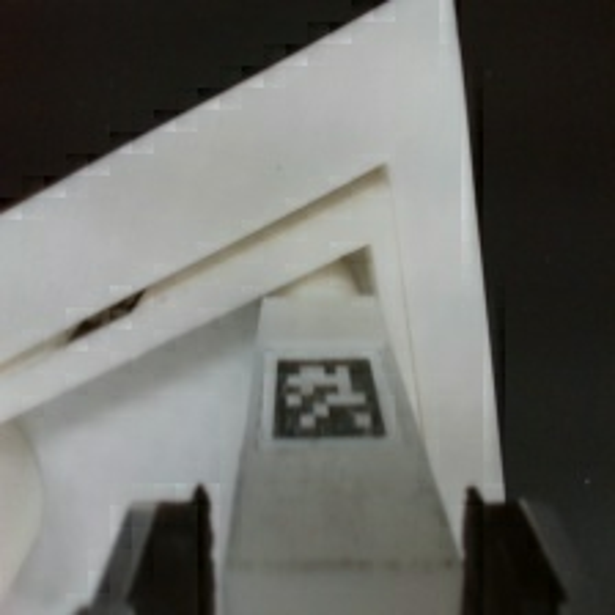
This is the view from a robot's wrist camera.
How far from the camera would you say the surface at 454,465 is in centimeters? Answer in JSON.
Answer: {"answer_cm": 12.3}
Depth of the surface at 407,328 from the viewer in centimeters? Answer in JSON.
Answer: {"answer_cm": 11.6}
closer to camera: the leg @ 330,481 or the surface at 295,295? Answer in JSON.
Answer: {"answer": "leg @ 330,481"}
